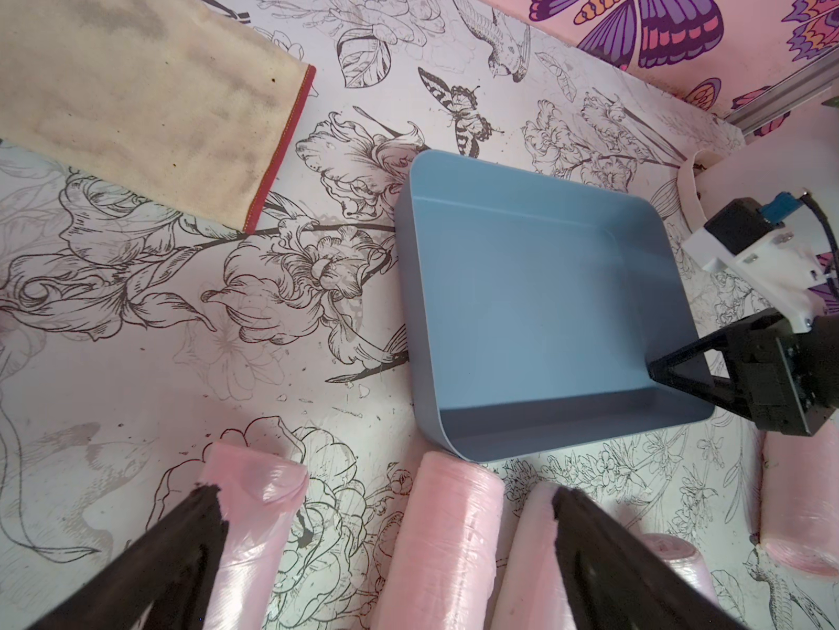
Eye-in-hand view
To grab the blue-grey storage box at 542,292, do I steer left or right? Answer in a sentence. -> The blue-grey storage box lies to the gripper's right.
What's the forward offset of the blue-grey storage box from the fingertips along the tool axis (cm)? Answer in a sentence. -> Along where the gripper points, the separation between its tips and the blue-grey storage box is 20.4 cm.
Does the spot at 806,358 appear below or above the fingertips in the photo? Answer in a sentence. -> The spot at 806,358 appears above the fingertips in the photo.
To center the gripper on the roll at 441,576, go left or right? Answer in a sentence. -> Measured against the claw, the roll at 441,576 lies right.
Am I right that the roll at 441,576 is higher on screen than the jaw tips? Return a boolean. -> False.
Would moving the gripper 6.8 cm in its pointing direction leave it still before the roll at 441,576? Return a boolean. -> false
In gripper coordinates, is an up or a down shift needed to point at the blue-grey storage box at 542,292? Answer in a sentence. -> For pointing at the blue-grey storage box at 542,292, the required vertical shift in gripper coordinates is down.
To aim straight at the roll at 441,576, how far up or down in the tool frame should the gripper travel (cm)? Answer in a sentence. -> In the end effector frame, the vertical misalignment between the approach axis and the roll at 441,576 is 8.7 cm down.
